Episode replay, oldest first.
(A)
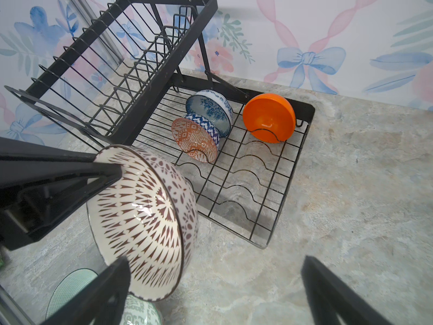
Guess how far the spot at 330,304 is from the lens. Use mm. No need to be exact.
74 mm
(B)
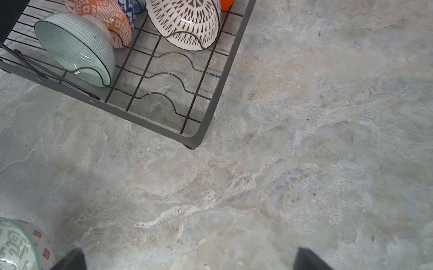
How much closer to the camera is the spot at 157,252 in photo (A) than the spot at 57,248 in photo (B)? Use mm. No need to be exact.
120 mm
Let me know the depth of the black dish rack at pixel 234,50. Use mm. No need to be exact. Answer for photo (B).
304 mm
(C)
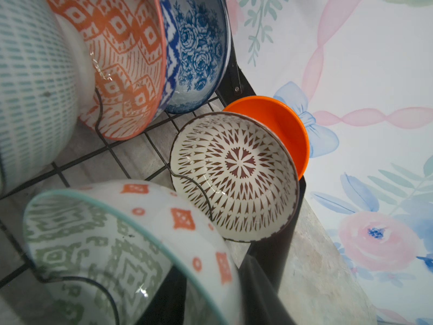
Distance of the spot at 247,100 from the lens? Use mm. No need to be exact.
191 mm
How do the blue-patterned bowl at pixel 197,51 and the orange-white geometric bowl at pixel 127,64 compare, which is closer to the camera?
the orange-white geometric bowl
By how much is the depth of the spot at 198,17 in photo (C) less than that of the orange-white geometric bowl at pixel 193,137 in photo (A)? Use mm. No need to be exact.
255 mm
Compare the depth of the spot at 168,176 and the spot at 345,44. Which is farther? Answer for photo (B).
the spot at 345,44
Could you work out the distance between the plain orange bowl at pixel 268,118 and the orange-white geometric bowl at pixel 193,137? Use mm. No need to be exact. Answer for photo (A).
179 mm
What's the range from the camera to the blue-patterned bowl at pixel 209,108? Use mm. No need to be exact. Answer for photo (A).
453 mm
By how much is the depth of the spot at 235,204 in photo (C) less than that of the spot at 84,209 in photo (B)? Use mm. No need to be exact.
109 mm
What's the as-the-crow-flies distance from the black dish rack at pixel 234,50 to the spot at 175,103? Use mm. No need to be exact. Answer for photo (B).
115 mm
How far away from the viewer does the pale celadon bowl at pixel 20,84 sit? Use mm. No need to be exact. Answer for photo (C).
61 mm
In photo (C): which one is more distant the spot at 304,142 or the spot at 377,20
the spot at 377,20
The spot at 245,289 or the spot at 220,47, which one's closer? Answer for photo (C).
the spot at 245,289
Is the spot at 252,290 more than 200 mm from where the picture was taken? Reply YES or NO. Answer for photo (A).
YES
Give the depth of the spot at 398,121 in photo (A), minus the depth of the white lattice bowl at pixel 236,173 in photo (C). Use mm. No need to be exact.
197 mm
